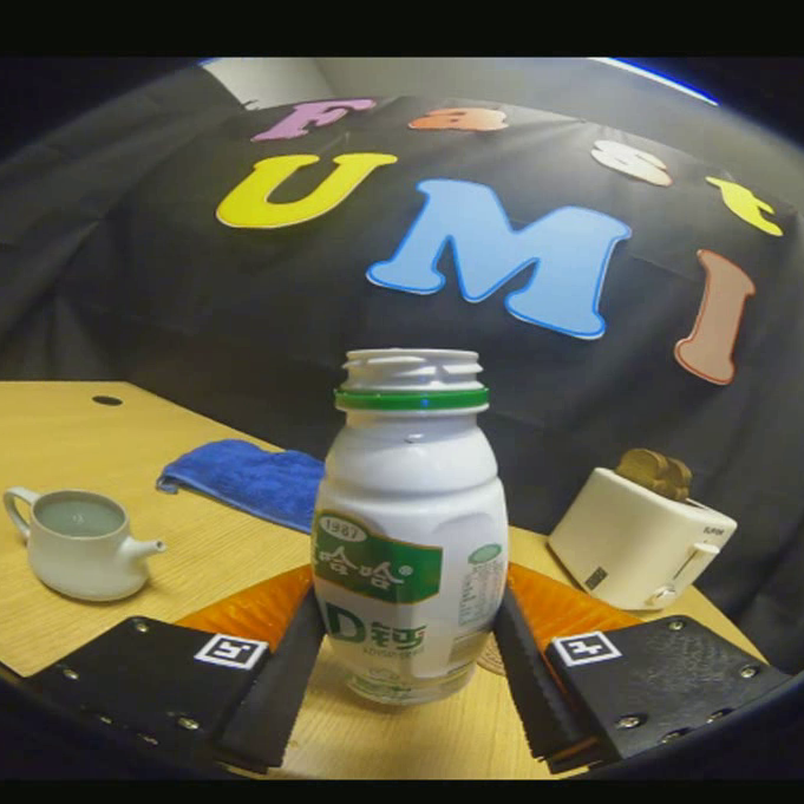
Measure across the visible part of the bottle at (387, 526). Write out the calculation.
Physical size: about 5.4 cm
Edge pixels: (313, 526), (507, 526)
Apparent size = 507 - 313 = 194 px
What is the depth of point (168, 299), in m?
0.54
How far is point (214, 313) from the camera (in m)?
0.53
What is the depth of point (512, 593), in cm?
10.9
